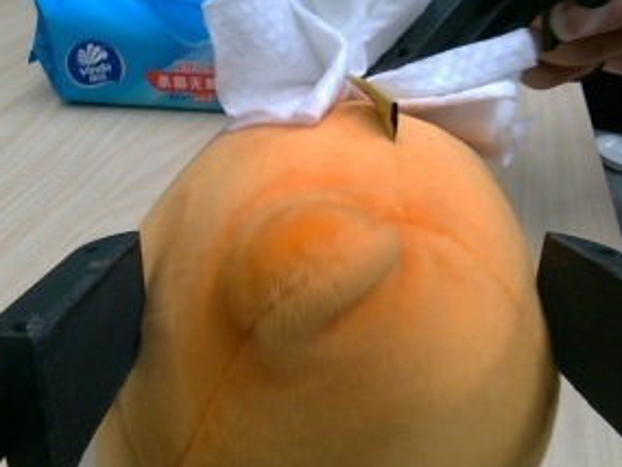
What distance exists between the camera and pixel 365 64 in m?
0.117

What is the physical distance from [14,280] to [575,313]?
0.694 feet

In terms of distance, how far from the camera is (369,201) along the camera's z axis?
0.088m

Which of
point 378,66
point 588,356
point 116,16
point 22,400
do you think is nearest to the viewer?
point 22,400

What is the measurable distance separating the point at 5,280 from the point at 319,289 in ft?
0.624

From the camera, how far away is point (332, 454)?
0.069 m

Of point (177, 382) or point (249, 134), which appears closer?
point (177, 382)

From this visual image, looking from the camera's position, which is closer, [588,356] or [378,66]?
[588,356]

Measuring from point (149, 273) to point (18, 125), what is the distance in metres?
0.256

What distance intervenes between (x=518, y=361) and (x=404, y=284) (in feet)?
0.081

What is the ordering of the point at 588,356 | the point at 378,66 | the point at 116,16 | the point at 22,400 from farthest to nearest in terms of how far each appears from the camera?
1. the point at 116,16
2. the point at 378,66
3. the point at 588,356
4. the point at 22,400

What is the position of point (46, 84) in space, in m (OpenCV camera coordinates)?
(-0.185, -0.105, 0.323)

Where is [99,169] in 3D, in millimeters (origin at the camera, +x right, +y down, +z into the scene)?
(-118, -36, 260)

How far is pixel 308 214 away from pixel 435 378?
3.3 cm

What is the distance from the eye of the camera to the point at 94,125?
0.291 metres

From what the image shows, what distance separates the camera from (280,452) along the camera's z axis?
70mm

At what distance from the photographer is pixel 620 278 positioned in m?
0.076

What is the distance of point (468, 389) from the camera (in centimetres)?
7.2

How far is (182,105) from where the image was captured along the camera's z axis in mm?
301

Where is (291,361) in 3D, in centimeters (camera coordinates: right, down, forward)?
(-0.3, 1.9, 7.0)

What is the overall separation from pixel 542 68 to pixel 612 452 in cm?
14.8

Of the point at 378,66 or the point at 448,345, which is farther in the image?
the point at 378,66

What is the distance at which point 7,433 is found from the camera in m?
0.060
